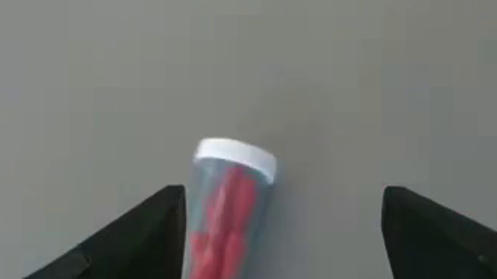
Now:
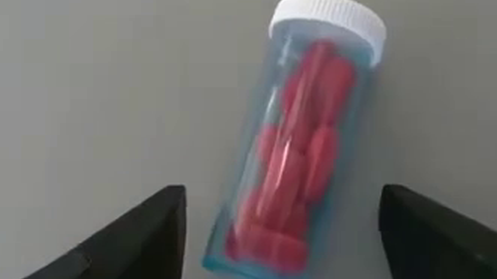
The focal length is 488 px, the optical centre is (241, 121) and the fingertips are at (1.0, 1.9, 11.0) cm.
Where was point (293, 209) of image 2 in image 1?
out of view
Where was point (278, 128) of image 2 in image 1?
[206, 236]
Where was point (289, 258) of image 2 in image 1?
out of view
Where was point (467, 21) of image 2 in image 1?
[341, 151]
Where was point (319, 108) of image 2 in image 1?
[230, 220]
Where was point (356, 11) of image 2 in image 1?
[256, 153]
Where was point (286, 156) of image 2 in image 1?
[208, 256]
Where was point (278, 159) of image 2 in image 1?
[208, 260]
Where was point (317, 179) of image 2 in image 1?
[230, 270]
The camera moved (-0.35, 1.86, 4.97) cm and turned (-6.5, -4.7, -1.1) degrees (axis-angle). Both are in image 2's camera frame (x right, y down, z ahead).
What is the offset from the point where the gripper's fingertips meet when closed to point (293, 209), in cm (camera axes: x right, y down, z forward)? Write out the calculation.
In image 1: out of view, so can't triangulate
Depth ≈ 10.4 cm
Right of the camera = (x − centre x) × depth / focal length = (293 − 241) × 10.4 / 488 = 1.1 cm
Down from the camera = (y − centre y) × depth / focal length = (209 − 121) × 10.4 / 488 = 1.9 cm
From the fingertips = (right, down, depth) − fingertips = (1.1, 1.9, 10.4) − (1.0, 1.9, 11.0) = (0.1, 0.0, -0.6) cm
Between the fingers? yes
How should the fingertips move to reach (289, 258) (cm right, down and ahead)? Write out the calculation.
In image 1: out of view, so can't triangulate
Depth ≈ 10.3 cm
Right of the camera = (x − centre x) × depth / focal length = (289 − 241) × 10.3 / 488 = 1.0 cm
Down from the camera = (y − centre y) × depth / focal length = (258 − 121) × 10.3 / 488 = 2.9 cm
From the fingertips = (right, down, depth) − fingertips = (1.0, 2.9, 10.3) − (1.0, 1.9, 11.0) = (0.0, 1.0, -0.7) cm
Between the fingers? yes
